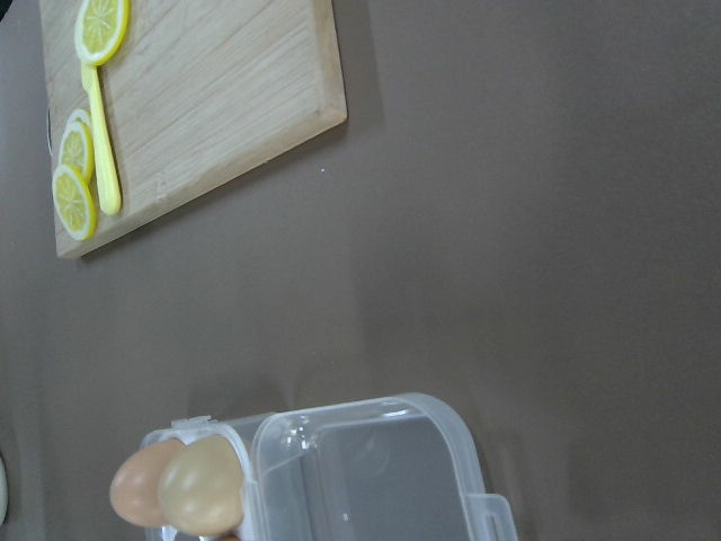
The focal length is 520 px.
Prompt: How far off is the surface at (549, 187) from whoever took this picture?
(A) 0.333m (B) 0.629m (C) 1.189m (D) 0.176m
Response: D

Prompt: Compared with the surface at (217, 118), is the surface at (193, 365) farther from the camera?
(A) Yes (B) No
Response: A

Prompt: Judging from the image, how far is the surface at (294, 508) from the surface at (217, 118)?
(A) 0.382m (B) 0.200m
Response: B

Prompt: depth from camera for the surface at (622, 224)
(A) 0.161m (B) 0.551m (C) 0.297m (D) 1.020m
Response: A

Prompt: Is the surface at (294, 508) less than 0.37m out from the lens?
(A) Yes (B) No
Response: A

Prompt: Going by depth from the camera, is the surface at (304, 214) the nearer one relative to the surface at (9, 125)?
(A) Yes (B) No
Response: A

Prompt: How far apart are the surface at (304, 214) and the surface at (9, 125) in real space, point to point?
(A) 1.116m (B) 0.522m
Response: B

